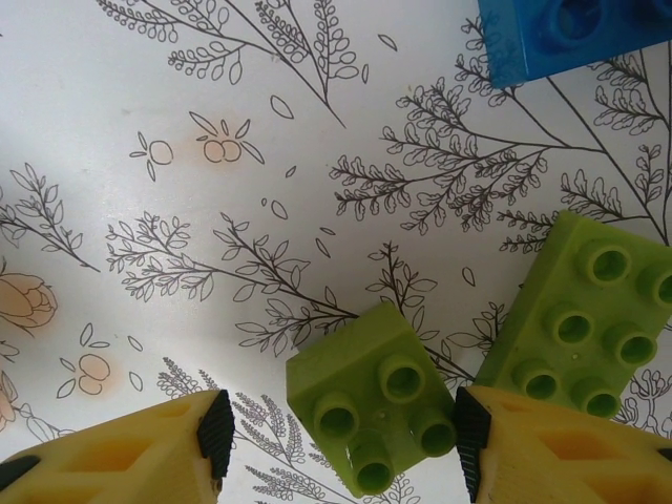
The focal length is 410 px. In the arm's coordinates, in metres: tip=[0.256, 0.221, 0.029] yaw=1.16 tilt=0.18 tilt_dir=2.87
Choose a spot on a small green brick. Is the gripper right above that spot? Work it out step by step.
Small green brick: at (373, 410)
Where the gripper would land: (344, 407)
Error right in the image ≈ 0.007 m
Error up in the image ≈ -0.001 m
Image right, in the arm's axes = (cos(yaw), sin(yaw)) = (cos(1.16), sin(1.16)) = (0.399, 0.917)
Image up, in the arm's axes = (-sin(yaw), cos(yaw)) = (-0.917, 0.399)
Move = error right × image right + error up × image up = 0.007 × (0.399, 0.917) + (-0.001) × (-0.917, 0.399) = (0.004, 0.006) m
Target = tip + move = (0.256, 0.221) + (0.004, 0.006) = (0.260, 0.227) m
Length of the move = √(0.004² + 0.006²) = 0.007 m
Lined up (within 0.02 m)? 0.007 < 0.02, so yes
